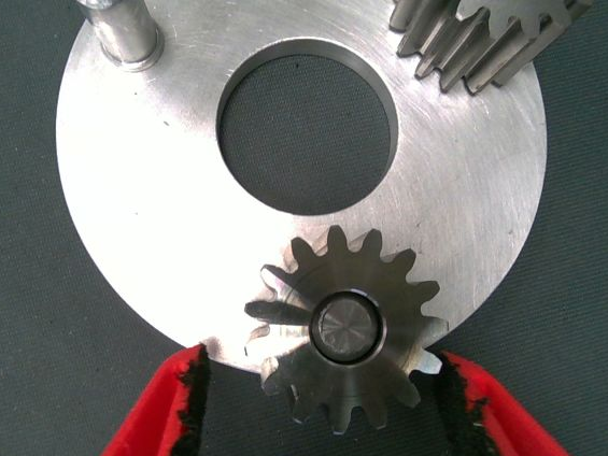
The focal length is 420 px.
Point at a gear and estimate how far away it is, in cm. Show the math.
Position in the image: (341, 343)
Opposite edges: (341, 229), (350, 412)
Apparent size = sqrt((350 - 341)^2 + (412 - 229)^2) = 183 px
Real size ≈ 4.0 cm
Depth = focal length * real size / apparent size = 420 * 4.0 / 183 = 9.2 cm
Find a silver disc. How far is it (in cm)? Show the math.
Position in the image: (179, 237)
Opposite edges: (62, 186), (541, 186)
Apparent size = 541 - 62 = 479 px
Real size ≈ 13.1 cm
Depth = focal length * real size / apparent size = 420 * 13.1 / 479 = 11.5 cm
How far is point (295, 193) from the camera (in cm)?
11.8
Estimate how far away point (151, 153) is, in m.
0.11
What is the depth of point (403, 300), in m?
0.09
